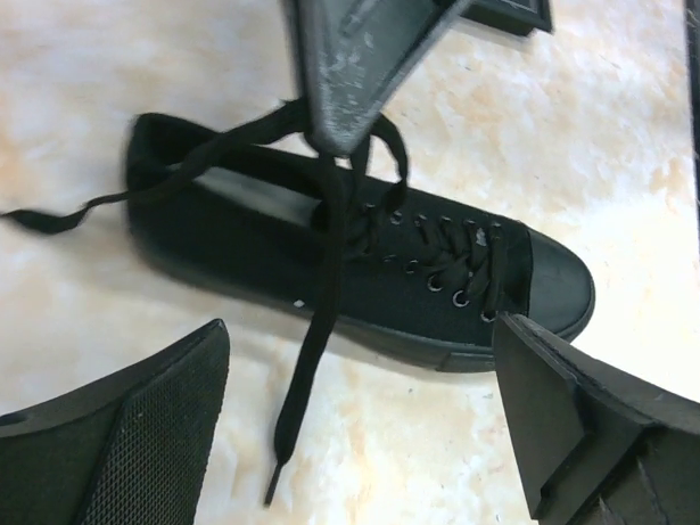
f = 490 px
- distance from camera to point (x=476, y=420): 274mm
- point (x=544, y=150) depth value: 354mm
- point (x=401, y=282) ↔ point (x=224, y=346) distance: 125mm
